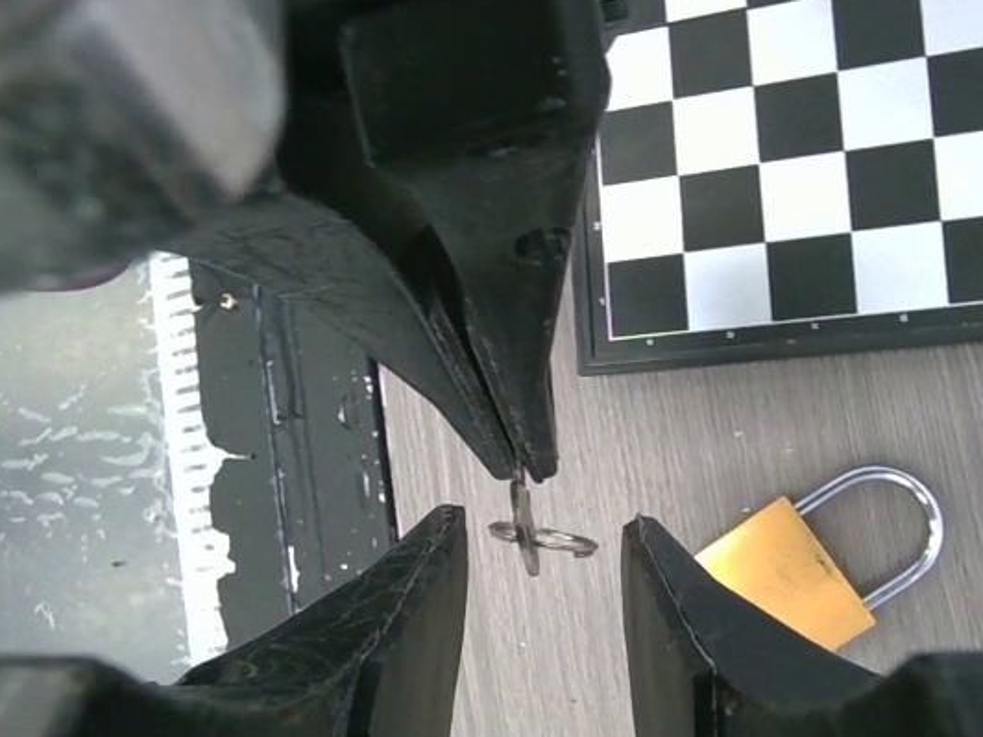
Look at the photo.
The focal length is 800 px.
[request] Compute the distance along the gripper's forward axis from the finger tips to the chessboard at (954,157). (in inches) Roughly is fine. Digits only.
[reply] 9
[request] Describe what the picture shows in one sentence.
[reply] Black gripper fingers hold a small metal piece with a ring above a wood-grain table, with a yellow-orange padlock and a black-and-white checkered board to the right.
[request] The chessboard at (954,157) on the left side of the tool? (yes/no)
[reply] No
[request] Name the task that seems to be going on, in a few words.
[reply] Handling a small metal key-like item
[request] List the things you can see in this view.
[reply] A checkered board, a padlock, black gripper fingers, a small metal piece with a ring, and a worn black-edged surface are in view.
